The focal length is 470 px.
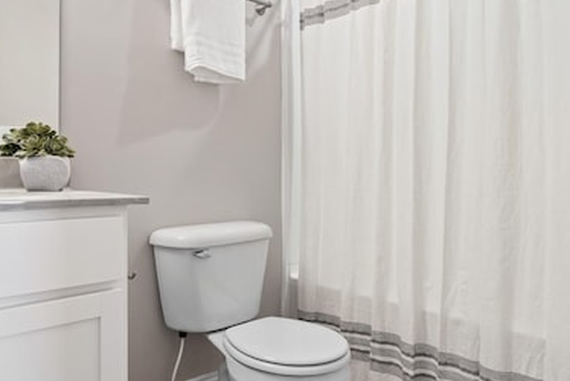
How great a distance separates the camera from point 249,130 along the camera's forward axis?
2.07 metres

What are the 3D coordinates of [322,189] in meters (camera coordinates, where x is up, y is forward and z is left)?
(0.00, 2.08, -0.15)

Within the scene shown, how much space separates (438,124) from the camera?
1.72 metres

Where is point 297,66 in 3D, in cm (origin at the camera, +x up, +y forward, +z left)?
(58, 220, -5)

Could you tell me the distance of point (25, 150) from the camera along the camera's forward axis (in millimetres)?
1262

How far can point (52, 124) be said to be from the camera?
146 centimetres

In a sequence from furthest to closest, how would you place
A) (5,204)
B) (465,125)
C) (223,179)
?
(223,179) → (465,125) → (5,204)

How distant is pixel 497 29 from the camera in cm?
155

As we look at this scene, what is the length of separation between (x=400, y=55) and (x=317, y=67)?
435mm

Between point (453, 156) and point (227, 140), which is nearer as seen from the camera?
point (453, 156)

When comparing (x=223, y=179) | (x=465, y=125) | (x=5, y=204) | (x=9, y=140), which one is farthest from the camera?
(x=223, y=179)

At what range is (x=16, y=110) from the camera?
141 cm

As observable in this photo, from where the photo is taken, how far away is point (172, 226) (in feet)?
5.83

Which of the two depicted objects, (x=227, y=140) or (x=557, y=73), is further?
(x=227, y=140)

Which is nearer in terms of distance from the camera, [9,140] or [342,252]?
[9,140]

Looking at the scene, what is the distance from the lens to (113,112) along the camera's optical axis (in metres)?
1.61

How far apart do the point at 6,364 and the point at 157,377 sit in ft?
2.90

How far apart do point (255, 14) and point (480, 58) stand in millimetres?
964

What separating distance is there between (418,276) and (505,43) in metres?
0.83

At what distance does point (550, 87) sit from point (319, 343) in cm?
103

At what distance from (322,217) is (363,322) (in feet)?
1.51

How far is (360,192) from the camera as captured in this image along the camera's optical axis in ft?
6.36

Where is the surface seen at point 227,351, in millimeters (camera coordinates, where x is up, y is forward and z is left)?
(-519, 1523, 189)
